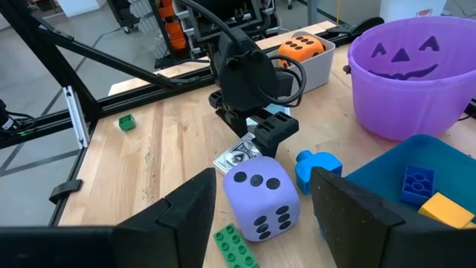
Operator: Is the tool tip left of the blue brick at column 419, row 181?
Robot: Yes.
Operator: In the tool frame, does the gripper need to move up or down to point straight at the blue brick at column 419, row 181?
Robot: down
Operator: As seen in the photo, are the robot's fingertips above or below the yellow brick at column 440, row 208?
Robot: Above.
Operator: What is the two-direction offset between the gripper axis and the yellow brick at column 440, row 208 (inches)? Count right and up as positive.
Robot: (8.6, -4.6)
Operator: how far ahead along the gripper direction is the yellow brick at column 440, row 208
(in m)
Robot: 0.128
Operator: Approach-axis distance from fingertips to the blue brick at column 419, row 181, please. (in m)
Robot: 0.171
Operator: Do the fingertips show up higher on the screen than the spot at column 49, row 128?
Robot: No.
